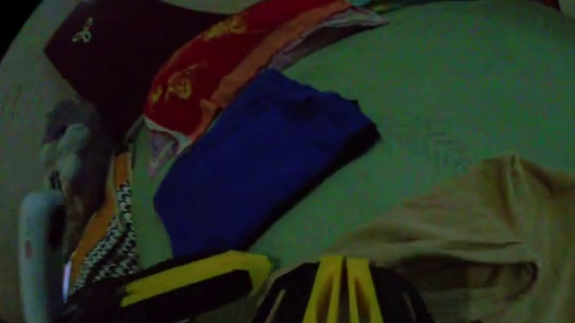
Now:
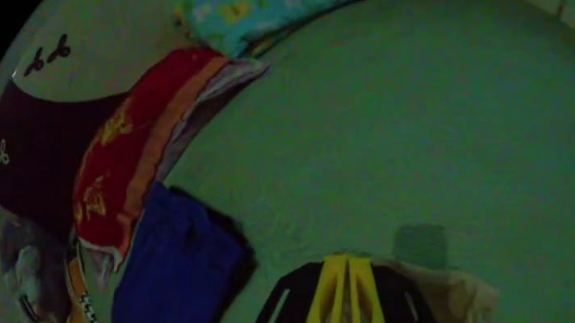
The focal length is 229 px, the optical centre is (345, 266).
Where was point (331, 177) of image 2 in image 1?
[460, 95]
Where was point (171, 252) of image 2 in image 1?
[274, 118]
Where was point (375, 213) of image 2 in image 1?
[502, 126]
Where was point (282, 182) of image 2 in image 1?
[410, 89]
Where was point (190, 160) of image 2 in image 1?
[299, 70]
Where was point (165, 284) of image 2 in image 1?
[256, 146]
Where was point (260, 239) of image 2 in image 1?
[384, 123]
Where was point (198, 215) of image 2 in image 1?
[320, 90]
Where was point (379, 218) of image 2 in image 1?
[506, 131]
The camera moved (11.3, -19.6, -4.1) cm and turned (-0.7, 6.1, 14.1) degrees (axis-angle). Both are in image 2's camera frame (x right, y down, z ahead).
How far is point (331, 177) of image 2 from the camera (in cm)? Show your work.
Match in image 1: (460, 95)
Lens distortion: too large to triangulate
Depth by eye ≈ 36.2 cm
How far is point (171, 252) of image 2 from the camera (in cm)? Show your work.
Match in image 1: (274, 118)
Lens distortion: too large to triangulate
Depth by eye ≈ 36.6 cm
